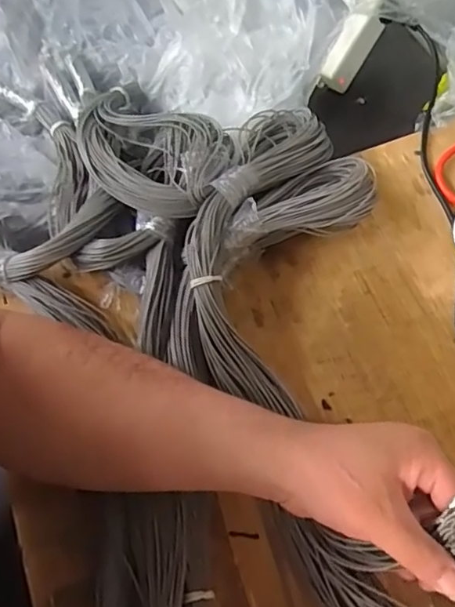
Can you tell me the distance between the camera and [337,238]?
1.704 feet

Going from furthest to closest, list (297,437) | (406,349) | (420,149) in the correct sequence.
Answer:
(420,149) → (406,349) → (297,437)

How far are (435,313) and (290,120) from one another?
0.774 ft

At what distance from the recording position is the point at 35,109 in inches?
26.05

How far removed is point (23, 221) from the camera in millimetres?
585

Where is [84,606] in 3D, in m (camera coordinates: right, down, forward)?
(-0.094, 0.206, 0.413)

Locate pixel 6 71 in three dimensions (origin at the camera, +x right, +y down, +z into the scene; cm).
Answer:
(-25.8, -28.1, 70.0)

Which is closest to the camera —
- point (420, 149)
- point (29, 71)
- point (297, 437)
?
point (297, 437)

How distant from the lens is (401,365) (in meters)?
0.464

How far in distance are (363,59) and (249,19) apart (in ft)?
0.469

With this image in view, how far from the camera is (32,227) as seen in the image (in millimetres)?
589

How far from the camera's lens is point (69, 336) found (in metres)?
0.419

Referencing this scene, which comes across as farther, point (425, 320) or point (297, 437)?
point (425, 320)

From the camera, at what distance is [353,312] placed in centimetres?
48.9

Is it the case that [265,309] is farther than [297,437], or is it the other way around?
[265,309]

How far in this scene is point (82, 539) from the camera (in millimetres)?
424

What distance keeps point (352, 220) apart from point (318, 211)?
0.045m

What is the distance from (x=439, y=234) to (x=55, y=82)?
47.5 centimetres

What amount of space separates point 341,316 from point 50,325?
9.28 inches

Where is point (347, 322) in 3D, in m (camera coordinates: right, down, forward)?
(0.109, 0.016, 0.486)

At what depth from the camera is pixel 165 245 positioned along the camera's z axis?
0.499 meters

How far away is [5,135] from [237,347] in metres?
0.373

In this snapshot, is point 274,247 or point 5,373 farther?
point 274,247
